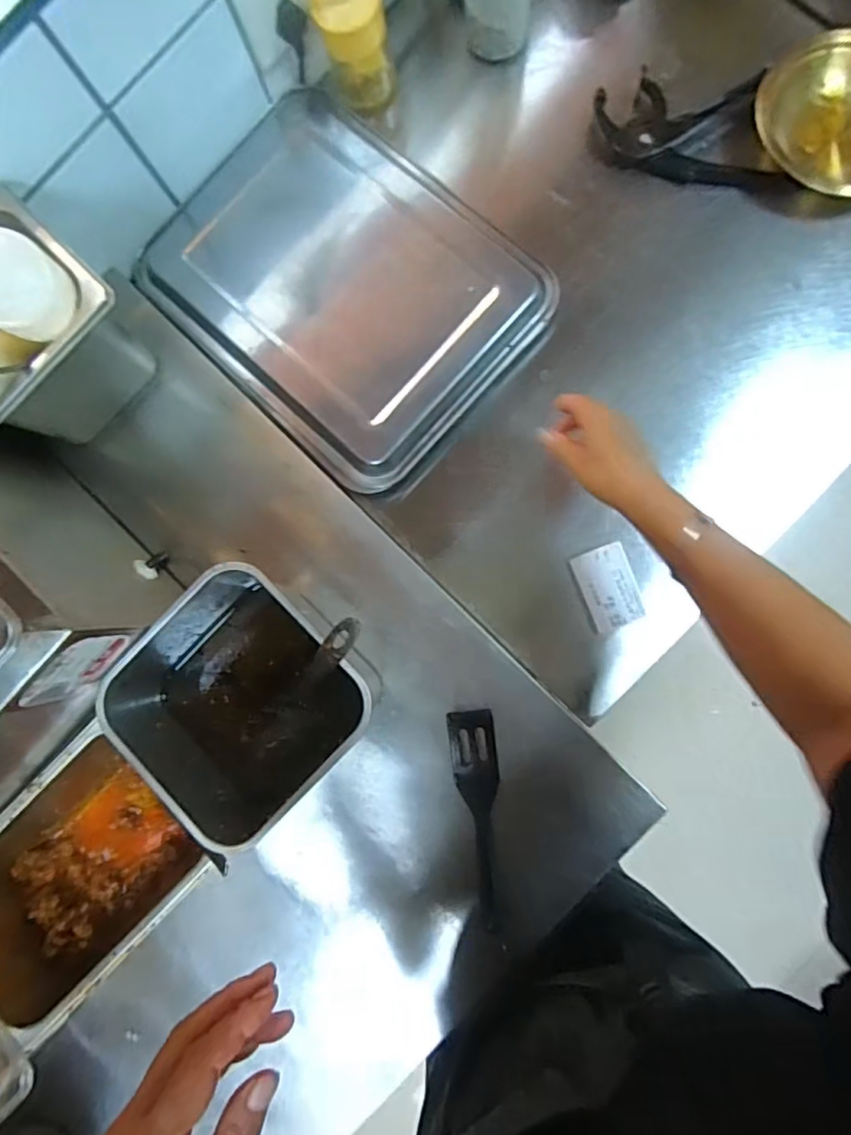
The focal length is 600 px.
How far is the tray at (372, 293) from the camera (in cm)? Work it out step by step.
Opposite edges: (223, 161), (477, 400)
True size ~ 36.9 cm
Size in the image = sqrt((477 - 223)**2 + (400 - 161)**2) = 349 px
Depth = focal length * true size / size in the image = 600 * 36.9 / 349 = 63.4 cm
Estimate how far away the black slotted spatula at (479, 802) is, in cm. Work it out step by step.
Opposite edges: (468, 710), (496, 930)
True size ~ 20.5 cm
Size in the image = sqrt((496 - 468)**2 + (930 - 710)**2) = 222 px
Depth = focal length * true size / size in the image = 600 * 20.5 / 222 = 55.4 cm
